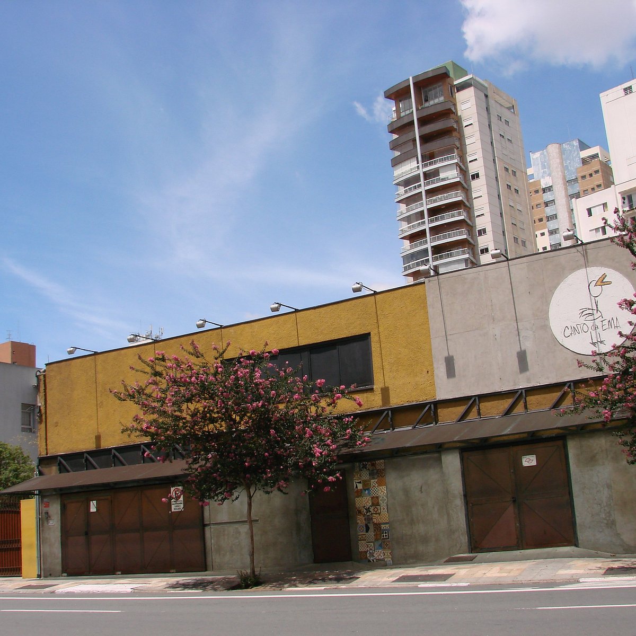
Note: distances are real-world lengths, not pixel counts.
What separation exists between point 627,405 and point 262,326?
38.7ft

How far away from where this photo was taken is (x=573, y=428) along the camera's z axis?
17.2 metres

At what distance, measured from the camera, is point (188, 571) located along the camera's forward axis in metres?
22.0

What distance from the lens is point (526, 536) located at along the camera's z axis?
1775cm

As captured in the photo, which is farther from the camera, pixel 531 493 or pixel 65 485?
pixel 65 485

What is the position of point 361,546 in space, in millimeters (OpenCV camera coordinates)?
(1148, 6078, 19812)

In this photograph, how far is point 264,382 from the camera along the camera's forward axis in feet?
60.1

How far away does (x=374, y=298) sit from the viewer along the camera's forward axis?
69.7ft

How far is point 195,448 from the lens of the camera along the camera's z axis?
18.2 m

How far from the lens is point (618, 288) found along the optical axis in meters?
18.0

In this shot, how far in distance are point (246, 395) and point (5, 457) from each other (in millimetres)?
22792

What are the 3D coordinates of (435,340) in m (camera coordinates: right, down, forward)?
(3.17, 0.61, 20.05)

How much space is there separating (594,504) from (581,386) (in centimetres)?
278

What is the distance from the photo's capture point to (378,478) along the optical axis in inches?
776

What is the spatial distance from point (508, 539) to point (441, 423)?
10.8 ft

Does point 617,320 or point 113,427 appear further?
point 113,427

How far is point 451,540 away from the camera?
18.5 meters

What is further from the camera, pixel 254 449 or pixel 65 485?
pixel 65 485

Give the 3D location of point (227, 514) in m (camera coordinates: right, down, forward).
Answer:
(-2.63, 5.73, 21.69)

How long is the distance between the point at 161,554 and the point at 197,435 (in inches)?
246

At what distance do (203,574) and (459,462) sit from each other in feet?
26.9
